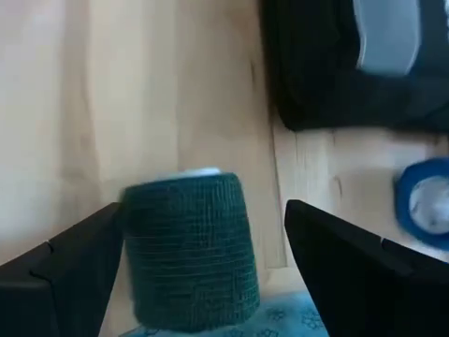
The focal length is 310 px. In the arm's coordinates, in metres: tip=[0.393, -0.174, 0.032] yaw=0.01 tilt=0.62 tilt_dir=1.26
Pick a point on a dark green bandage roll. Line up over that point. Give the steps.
Dark green bandage roll: at (190, 238)
Going straight down, the gripper lands at: (213, 218)
Error right in the picture ≈ -0.010 m
Error up in the picture ≈ -0.006 m
Picture right, in the arm's axes = (cos(yaw), sin(yaw)) = (cos(0.01), sin(0.01)) = (1.000, 0.010)
Picture up, in the arm's axes = (-sin(yaw), cos(yaw)) = (-0.010, 1.000)
Move = error right × picture right + error up × picture up = -0.010 × (1.000, 0.010) + (-0.006) × (-0.010, 1.000) = (-0.010, -0.006) m
New position = tip + move = (0.393, -0.174) + (-0.010, -0.006) = (0.383, -0.180) m
Distance to move = √((-0.010)² + (-0.006)²) = 0.012 m
Lined up already (within 0.02 m)? 0.012 < 0.02, so yes
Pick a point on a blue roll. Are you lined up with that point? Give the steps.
Blue roll: at (435, 203)
Going straight down, the gripper lands at: (213, 218)
Error right in the picture ≈ 0.125 m
Error up in the picture ≈ 0.010 m
Picture right, in the arm's axes = (cos(yaw), sin(yaw)) = (cos(0.01), sin(0.01)) = (1.000, 0.010)
Picture up, in the arm's axes = (-sin(yaw), cos(yaw)) = (-0.010, 1.000)
Move = error right × picture right + error up × picture up = 0.125 × (1.000, 0.010) + 0.010 × (-0.010, 1.000) = (0.125, 0.011) m
New position = tip + move = (0.393, -0.174) + (0.125, 0.011) = (0.518, -0.163) m
Distance to move = √(0.125² + 0.011²) = 0.125 m
Lined up (within 0.02 m)? 0.125 ≥ 0.02, so no
